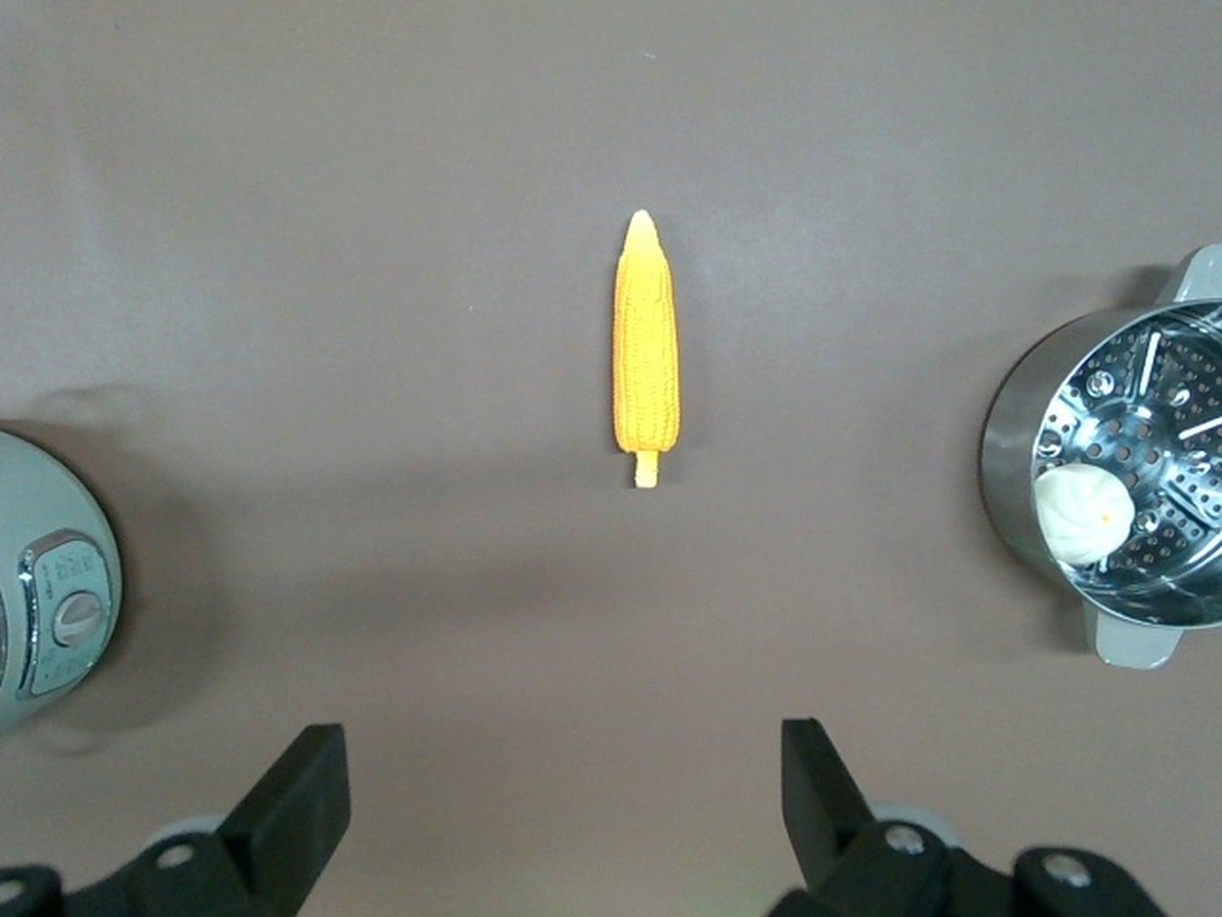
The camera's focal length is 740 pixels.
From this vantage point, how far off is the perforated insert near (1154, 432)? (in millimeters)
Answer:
589 millimeters.
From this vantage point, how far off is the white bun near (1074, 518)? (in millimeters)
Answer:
554 millimeters.
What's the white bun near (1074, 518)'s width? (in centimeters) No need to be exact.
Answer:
7 centimeters.
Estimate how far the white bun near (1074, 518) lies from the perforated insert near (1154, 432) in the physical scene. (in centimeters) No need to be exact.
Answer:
12 centimeters.
